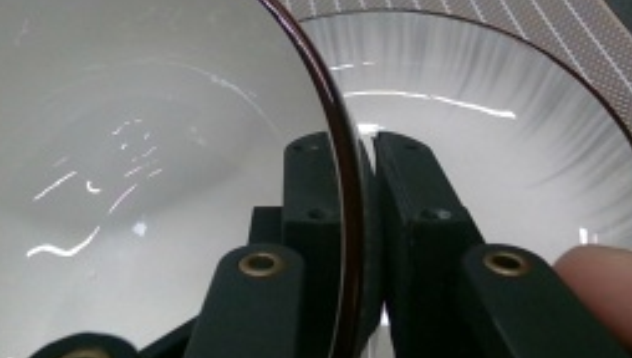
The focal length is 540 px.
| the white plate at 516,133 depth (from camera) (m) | 0.196 |
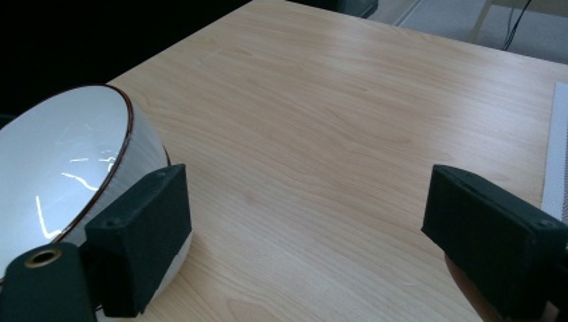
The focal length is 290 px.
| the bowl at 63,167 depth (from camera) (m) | 0.188 |
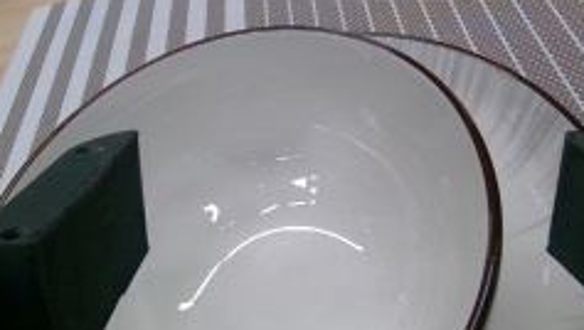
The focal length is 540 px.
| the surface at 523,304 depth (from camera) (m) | 0.149 |
